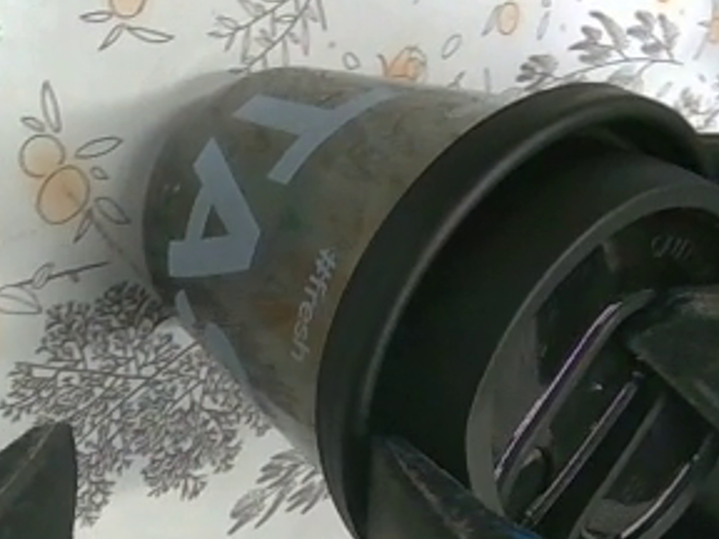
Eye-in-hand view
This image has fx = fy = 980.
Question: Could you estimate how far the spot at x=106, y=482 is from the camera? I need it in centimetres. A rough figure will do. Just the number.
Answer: 23

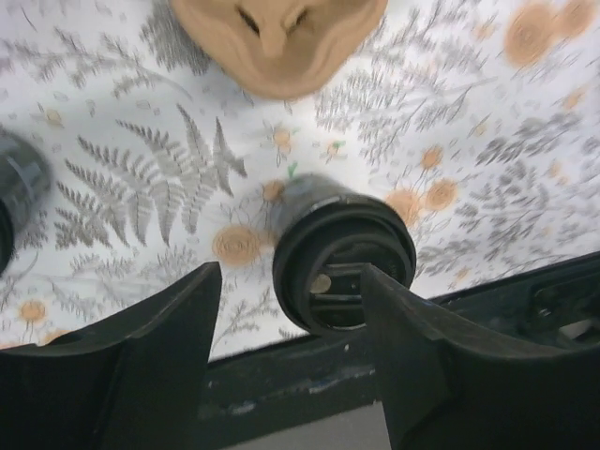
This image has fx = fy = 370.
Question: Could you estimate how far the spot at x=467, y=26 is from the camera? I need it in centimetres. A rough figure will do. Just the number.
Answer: 28

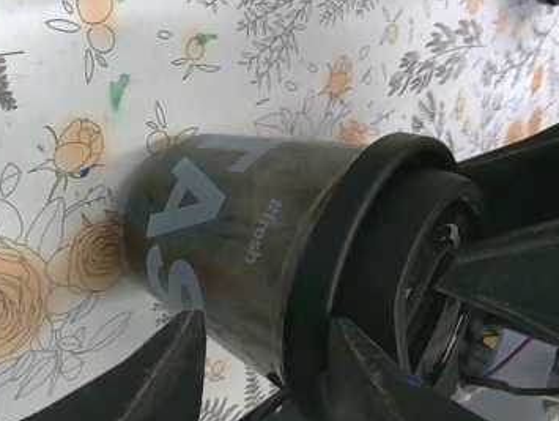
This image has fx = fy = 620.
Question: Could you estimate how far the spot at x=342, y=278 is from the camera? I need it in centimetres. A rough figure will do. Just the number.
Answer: 15

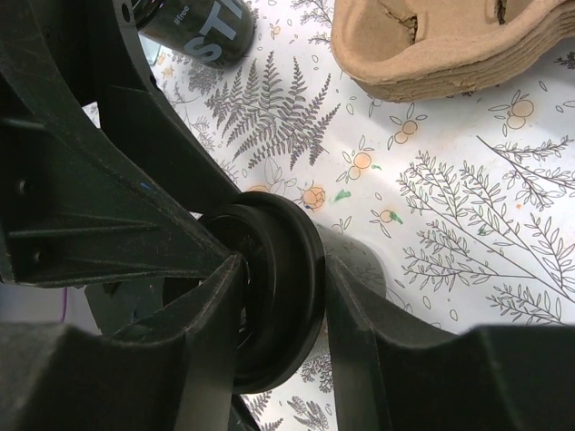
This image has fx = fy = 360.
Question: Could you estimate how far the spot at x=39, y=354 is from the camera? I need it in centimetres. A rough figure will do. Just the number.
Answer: 3

